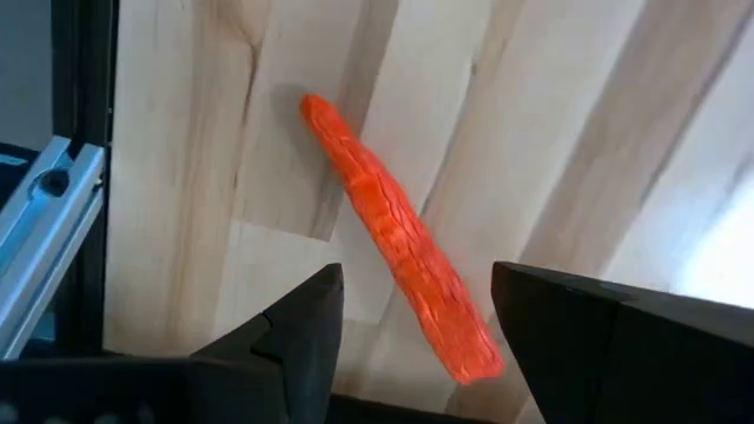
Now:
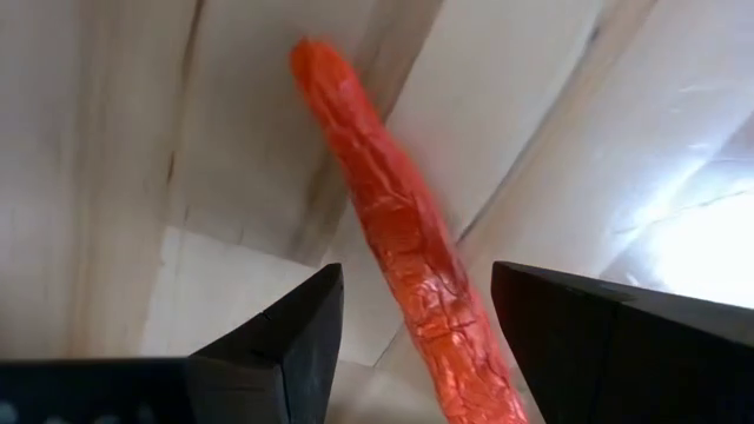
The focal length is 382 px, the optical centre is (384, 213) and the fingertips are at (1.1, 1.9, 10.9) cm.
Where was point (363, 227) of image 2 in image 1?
[354, 205]
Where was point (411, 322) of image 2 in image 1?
[393, 267]
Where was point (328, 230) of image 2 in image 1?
[333, 214]
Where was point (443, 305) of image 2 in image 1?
[411, 250]
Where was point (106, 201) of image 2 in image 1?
[197, 206]
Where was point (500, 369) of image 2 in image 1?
[462, 302]
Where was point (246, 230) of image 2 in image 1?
[281, 218]
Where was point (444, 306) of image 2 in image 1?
[412, 251]
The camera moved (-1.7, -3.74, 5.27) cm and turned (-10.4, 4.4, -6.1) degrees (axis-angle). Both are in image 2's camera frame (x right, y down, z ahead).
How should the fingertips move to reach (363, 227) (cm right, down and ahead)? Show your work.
In image 1: (354, 205)
Lens distortion: small
Corrected for the turn = (354, 205) rotated by (10.4, -4.4, 6.1) degrees = (328, 129)
Parallax in y = 129 - 227 = -98 px
Pixels from centre = 129 - 213 = -84 px
Depth = (focal length * move down - pixels from centre * move ahead) / parallax = (382 * (-3.74) - (-84) * 5.27) / (-98) = (-1428.68 - (-442.68)) / (-98) = -986 / (-98) = 10.1 cm
Right of the camera = (x - centre x) * depth / focal length = (363 - 384) * 10.1 / 382 = -0.6 cm
Down from the camera = (y - centre y) * depth / focal length = (227 - 213) * 10.1 / 382 = 0.4 cm
From the fingertips = (right, down, depth) - fingertips = (-0.6, 0.4, 10.1) - (1.1, 1.9, 10.9) = (-1.7, -1.5, -0.8) cm
Is that point where the fingertips would close? maybe
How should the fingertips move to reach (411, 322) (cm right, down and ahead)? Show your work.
In image 1: (393, 267)
Lens distortion: small
Corrected for the turn = (393, 267) rotated by (10.4, -4.4, 6.1) degrees = (362, 197)
Parallax in y = 197 - 322 = -125 px
Pixels from centre = 197 - 213 = -16 px
Depth = (focal length * move down - pixels from centre * move ahead) / parallax = (382 * (-3.74) - (-16) * 5.27) / (-125) = (-1428.68 - (-84.32)) / (-125) = -1344.36 / (-125) = 10.8 cm
Right of the camera = (x - centre x) * depth / focal length = (411 - 384) * 10.8 / 382 = 0.8 cm
Down from the camera = (y - centre y) * depth / focal length = (322 - 213) * 10.8 / 382 = 3.1 cm
From the fingertips = (right, down, depth) - fingertips = (0.8, 3.1, 10.8) - (1.1, 1.9, 10.9) = (-0.3, 1.2, -0.1) cm
Is that point where the fingertips would close? maybe
